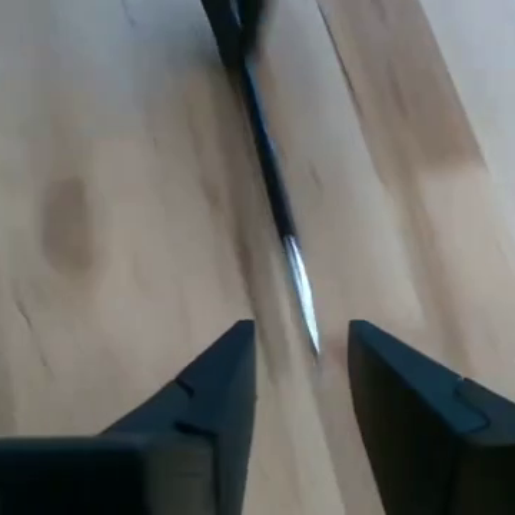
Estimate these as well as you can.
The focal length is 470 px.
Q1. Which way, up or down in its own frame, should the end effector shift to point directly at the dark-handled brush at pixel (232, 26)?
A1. Up

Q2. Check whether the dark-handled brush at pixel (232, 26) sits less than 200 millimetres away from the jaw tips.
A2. Yes

